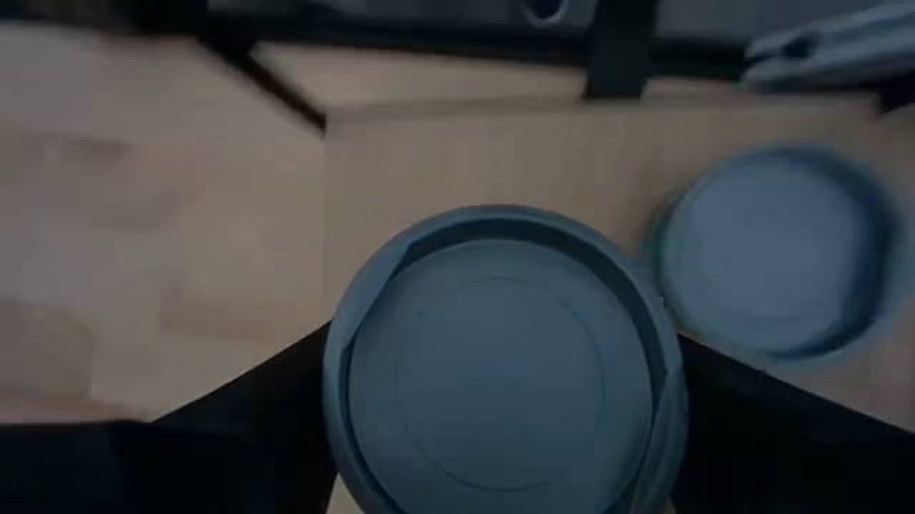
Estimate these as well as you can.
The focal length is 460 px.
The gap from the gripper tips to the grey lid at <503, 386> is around 0.03 meters.
